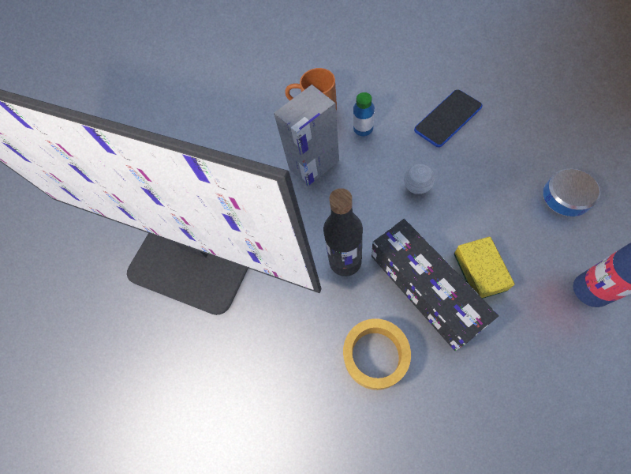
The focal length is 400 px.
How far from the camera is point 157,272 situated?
0.745 m

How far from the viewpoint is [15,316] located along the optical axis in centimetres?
74.7

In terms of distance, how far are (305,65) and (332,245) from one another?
542 mm

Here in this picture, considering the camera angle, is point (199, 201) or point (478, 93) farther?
point (478, 93)

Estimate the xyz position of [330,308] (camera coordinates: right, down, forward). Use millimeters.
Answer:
(26, 125, 696)

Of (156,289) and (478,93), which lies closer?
(156,289)

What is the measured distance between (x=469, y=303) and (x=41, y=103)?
594 mm

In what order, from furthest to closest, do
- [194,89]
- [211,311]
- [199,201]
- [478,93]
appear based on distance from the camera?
[194,89], [478,93], [211,311], [199,201]

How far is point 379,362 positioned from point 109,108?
837 mm

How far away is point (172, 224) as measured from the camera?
58.0 centimetres

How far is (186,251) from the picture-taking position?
75.7 centimetres

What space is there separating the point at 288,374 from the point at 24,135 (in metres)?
0.495

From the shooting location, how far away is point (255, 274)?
735 millimetres

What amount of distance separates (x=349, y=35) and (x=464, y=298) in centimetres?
70.2

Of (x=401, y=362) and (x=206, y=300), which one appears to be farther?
(x=206, y=300)

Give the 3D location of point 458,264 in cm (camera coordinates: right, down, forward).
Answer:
(25.4, 4.8, 70.3)

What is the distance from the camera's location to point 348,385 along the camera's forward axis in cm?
64.1

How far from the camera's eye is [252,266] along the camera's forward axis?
62.5 cm

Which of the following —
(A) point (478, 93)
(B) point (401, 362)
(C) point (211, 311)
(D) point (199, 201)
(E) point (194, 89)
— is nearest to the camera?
(D) point (199, 201)

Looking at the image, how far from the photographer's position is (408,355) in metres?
0.605

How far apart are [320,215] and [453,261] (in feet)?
0.851

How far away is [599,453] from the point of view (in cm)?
57.1

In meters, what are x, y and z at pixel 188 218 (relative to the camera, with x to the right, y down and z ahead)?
(-0.166, -0.024, 0.520)
